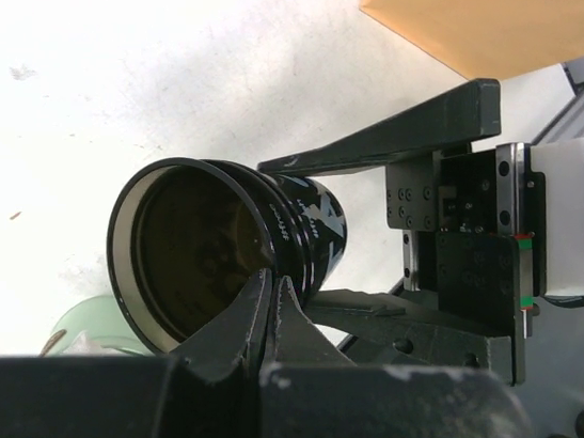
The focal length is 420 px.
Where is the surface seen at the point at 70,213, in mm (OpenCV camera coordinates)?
(-213, -6, 399)

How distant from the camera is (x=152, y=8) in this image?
0.42m

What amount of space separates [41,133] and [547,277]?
41.4 cm

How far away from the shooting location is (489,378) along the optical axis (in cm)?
3.3

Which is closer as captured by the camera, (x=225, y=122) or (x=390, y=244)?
(x=225, y=122)

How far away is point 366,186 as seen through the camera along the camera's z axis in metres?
0.53

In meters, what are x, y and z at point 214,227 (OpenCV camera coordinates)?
(-0.042, 0.004, 0.227)

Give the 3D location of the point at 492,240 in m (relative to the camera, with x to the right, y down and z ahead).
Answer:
(0.082, 0.009, 0.173)

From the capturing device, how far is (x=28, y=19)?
381mm

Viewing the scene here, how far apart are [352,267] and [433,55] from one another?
0.979 feet

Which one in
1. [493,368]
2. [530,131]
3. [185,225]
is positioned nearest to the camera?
[493,368]

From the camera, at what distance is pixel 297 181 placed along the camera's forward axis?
0.21m

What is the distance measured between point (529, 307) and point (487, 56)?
44.6 cm

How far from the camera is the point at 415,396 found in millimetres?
31

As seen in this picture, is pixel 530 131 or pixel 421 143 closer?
pixel 421 143

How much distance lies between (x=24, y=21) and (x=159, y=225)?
0.998 ft

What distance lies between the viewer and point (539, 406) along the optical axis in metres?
0.68

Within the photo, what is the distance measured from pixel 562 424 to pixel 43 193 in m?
0.86

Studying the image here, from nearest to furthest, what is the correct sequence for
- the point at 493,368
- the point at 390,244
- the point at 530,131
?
the point at 493,368
the point at 390,244
the point at 530,131

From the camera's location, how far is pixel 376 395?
3.1 cm

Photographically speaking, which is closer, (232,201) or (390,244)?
(232,201)

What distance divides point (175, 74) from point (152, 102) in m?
0.04

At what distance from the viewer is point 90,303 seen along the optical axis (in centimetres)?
39.0
